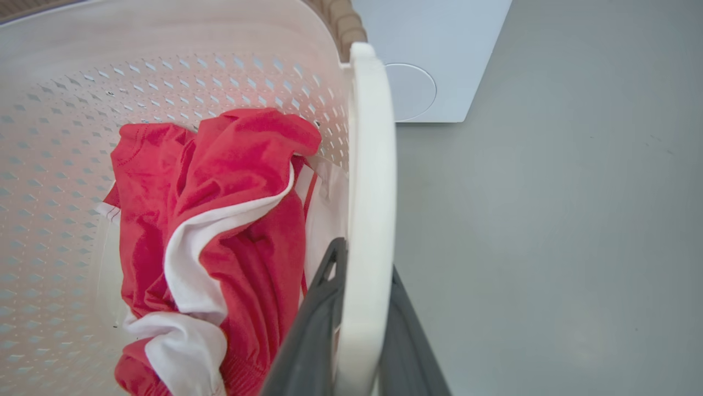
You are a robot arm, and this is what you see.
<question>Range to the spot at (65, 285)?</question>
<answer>19.6 cm</answer>
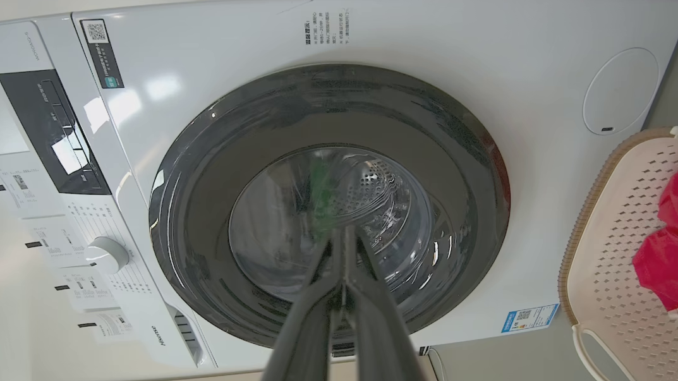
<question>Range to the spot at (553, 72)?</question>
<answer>42.8 cm</answer>
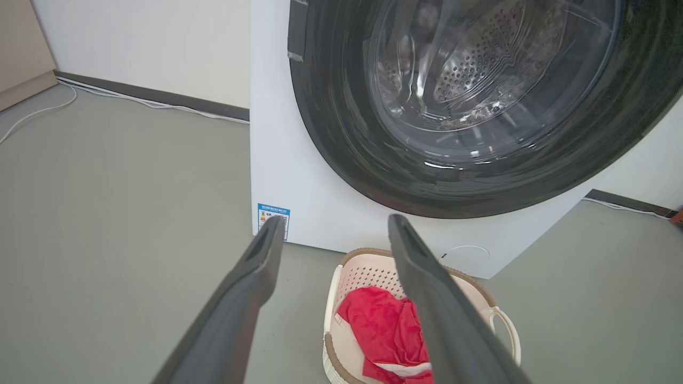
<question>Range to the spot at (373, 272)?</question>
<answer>56.9 cm</answer>
